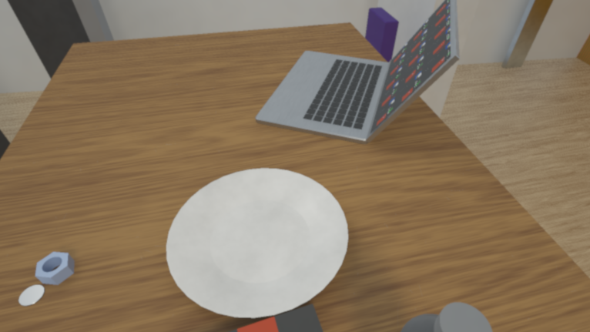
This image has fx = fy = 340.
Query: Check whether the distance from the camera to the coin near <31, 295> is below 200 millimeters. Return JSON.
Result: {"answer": false}
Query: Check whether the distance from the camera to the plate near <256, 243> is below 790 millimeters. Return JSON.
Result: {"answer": true}
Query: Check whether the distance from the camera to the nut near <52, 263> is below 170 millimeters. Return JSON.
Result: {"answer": false}
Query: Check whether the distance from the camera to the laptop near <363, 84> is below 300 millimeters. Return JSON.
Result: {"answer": false}
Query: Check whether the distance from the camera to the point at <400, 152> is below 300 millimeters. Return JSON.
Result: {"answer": false}
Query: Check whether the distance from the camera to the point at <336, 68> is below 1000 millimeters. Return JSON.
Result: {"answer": true}
